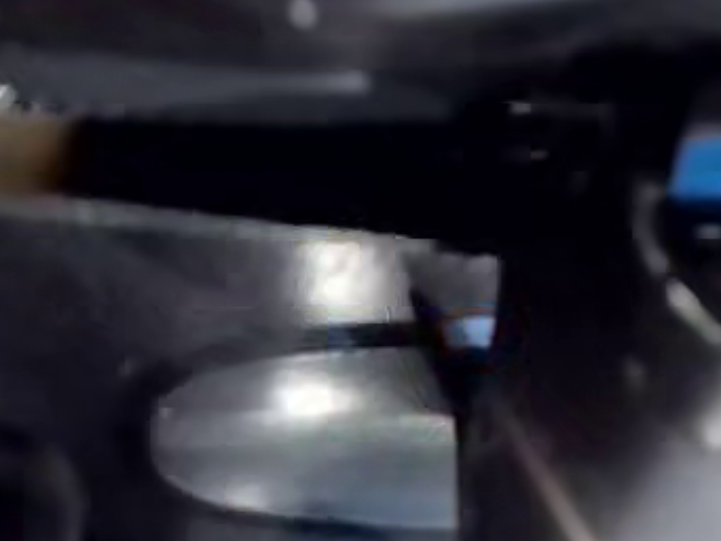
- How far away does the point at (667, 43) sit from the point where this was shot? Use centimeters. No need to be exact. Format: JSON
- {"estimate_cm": 5}
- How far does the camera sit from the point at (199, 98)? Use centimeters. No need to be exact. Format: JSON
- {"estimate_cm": 5}
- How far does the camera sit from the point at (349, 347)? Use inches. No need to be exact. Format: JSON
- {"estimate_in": 4}
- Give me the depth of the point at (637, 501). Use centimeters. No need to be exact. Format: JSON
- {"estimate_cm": 6}
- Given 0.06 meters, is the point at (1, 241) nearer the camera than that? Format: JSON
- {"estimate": false}
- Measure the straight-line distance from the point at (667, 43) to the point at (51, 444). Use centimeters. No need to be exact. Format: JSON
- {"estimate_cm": 10}
